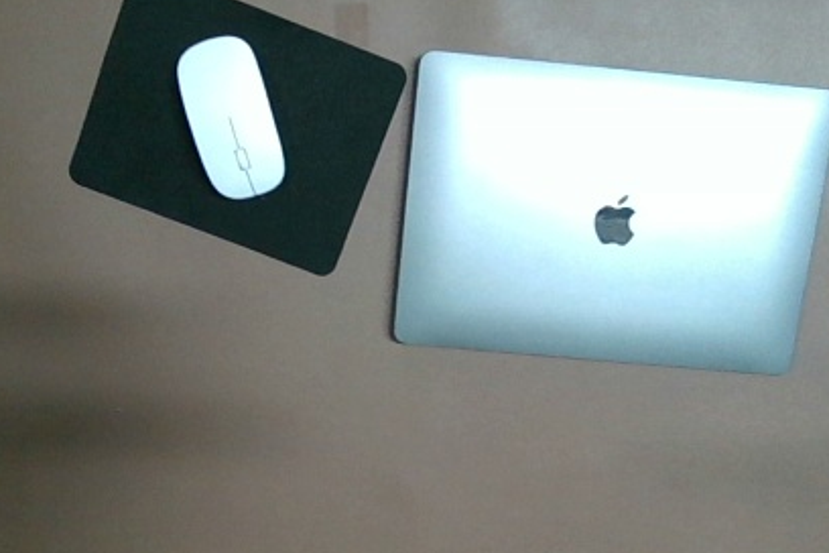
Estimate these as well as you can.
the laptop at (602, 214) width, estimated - 208 millimetres
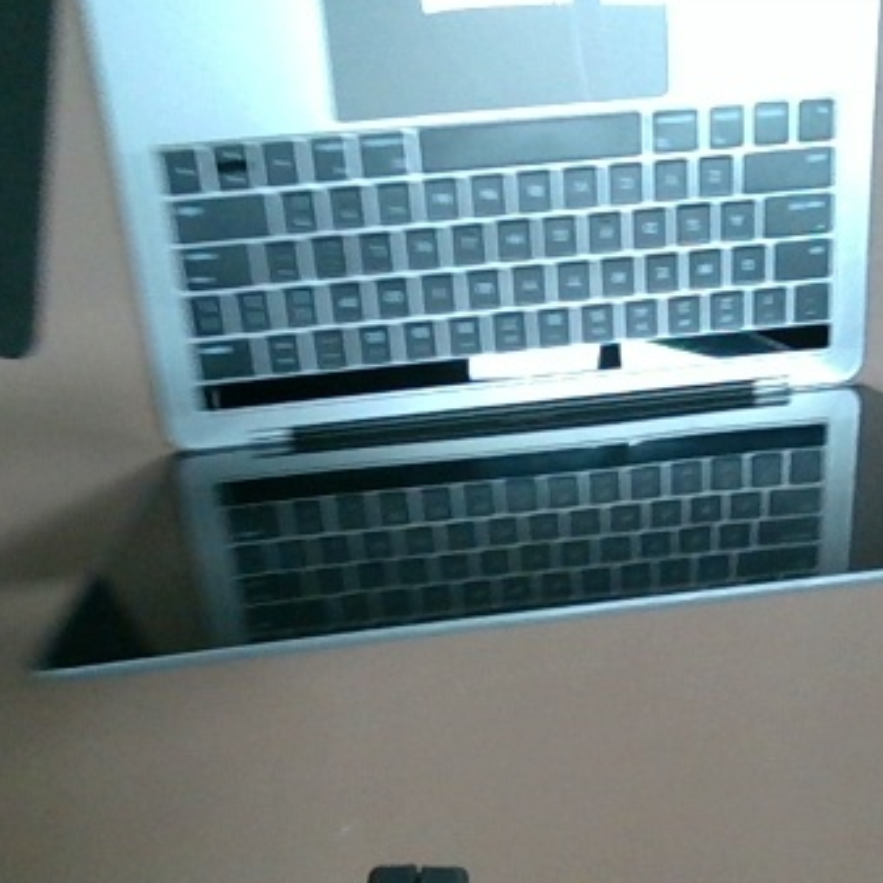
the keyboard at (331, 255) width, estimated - 88 millimetres
